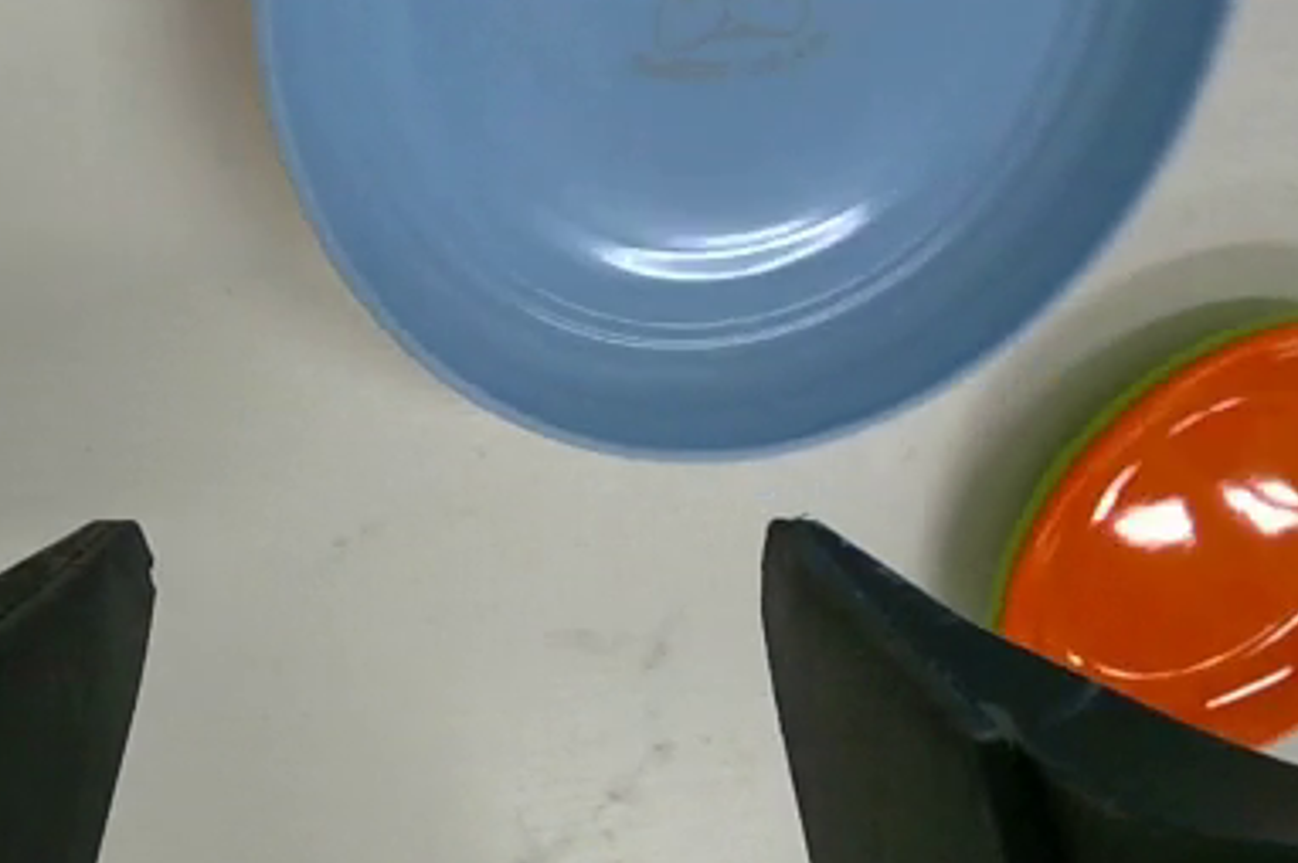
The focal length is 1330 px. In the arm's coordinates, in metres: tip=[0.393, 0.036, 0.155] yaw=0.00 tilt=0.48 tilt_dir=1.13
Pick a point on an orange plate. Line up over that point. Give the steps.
Orange plate: at (1255, 535)
Spot straight below the gripper: (342, 241)
Error right in the picture ≈ 0.256 m
Error up in the picture ≈ -0.121 m
Picture right, in the arm's axes = (cos(yaw), sin(yaw)) = (cos(0.00), sin(0.00)) = (1.000, 0.000)
Picture up, in the arm's axes = (-sin(yaw), cos(yaw)) = (0.000, 1.000)
Move = error right × picture right + error up × picture up = 0.256 × (1.000, 0.000) + (-0.121) × (0.000, 1.000) = (0.256, -0.121) m
Goal = tip + move = (0.393, 0.036) + (0.256, -0.121) = (0.649, -0.085) m
Length of the move = √(0.256² + (-0.121)²) = 0.283 m
Lined up already (within 0.02 m)? 0.283 ≥ 0.02, so no
